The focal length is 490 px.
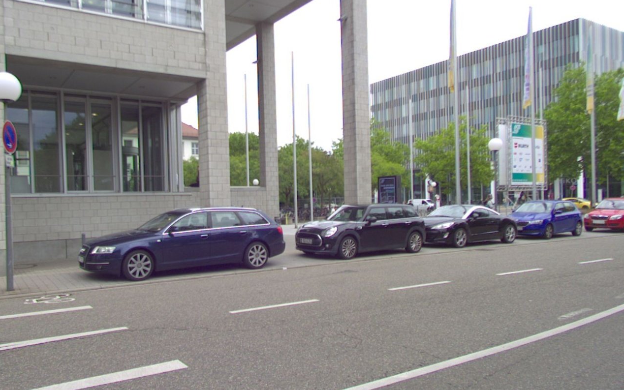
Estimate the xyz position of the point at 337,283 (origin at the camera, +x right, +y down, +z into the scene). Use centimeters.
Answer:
(44, 155, 898)

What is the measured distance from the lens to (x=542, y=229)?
1934 cm

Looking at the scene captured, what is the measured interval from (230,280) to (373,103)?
9.33m

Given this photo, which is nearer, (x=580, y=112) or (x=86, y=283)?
(x=86, y=283)

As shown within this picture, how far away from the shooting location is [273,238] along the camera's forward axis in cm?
1163

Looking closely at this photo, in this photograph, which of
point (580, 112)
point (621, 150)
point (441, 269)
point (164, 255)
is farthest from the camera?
point (580, 112)

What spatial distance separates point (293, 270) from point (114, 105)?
999 centimetres

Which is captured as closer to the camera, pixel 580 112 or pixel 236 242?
pixel 236 242

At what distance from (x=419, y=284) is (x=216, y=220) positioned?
15.0ft

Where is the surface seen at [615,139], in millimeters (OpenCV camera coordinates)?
(22307, -3969, 39757)

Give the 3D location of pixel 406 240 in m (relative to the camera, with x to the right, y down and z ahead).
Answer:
(2.66, 1.27, 14.50)

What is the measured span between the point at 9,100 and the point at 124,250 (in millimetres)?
3442

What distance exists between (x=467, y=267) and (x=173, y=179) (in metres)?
8.89

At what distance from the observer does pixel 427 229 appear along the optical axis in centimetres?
1497

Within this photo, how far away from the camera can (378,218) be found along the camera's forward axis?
13605 millimetres

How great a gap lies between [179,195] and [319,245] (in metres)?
4.93

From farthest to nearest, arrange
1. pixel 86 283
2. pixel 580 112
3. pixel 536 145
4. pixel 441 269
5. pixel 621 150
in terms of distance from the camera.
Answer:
pixel 580 112
pixel 621 150
pixel 536 145
pixel 441 269
pixel 86 283

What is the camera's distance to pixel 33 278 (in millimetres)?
9552

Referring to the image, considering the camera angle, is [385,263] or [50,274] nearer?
[50,274]

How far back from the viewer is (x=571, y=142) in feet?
141

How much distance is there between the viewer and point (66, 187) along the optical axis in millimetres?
13449

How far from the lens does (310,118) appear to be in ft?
119

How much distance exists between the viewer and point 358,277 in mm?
9741
